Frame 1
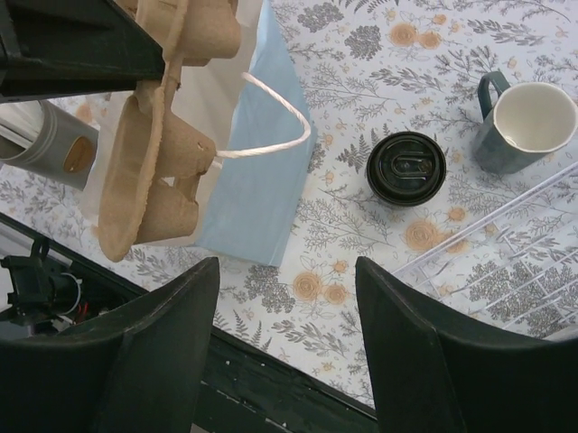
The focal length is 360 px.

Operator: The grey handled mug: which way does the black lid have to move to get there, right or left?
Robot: right
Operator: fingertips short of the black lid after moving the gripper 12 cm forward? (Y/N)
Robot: Y
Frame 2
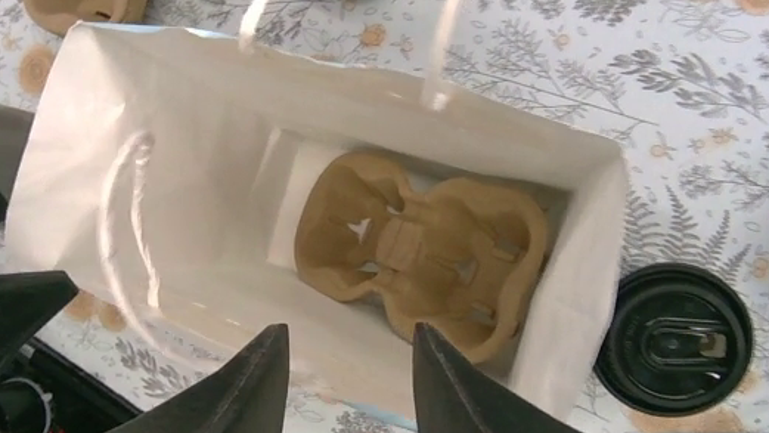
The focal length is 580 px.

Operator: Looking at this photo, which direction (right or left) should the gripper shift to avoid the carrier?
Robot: left
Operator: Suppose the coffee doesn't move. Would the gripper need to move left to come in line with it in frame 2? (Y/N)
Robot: N
